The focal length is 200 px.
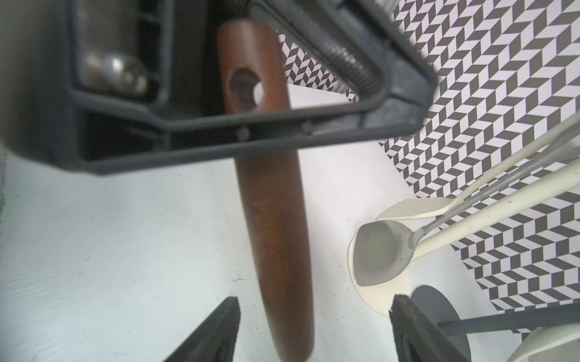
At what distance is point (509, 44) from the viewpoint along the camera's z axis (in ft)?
1.26

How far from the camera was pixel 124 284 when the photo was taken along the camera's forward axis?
0.706 feet

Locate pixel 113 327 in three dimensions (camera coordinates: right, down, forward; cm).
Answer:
(-18.1, 12.6, 19.6)

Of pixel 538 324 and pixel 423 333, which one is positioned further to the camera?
pixel 538 324

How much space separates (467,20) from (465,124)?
20.0 centimetres

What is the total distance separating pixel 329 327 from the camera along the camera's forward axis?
28.4 cm

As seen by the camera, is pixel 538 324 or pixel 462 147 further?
pixel 462 147

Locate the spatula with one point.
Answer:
(273, 218)

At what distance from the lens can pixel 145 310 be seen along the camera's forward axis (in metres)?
0.21

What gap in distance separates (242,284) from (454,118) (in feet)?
1.78

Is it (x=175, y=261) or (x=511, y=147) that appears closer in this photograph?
(x=175, y=261)

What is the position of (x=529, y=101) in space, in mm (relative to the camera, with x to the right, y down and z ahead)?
(425, -151, 374)

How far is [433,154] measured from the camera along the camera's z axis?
509 mm

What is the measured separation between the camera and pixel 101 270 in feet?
0.70

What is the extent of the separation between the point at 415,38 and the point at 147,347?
726 millimetres

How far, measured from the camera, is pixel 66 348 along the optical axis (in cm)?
17.7

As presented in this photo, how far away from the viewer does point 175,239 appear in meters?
0.26

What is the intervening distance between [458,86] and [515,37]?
4.04 inches
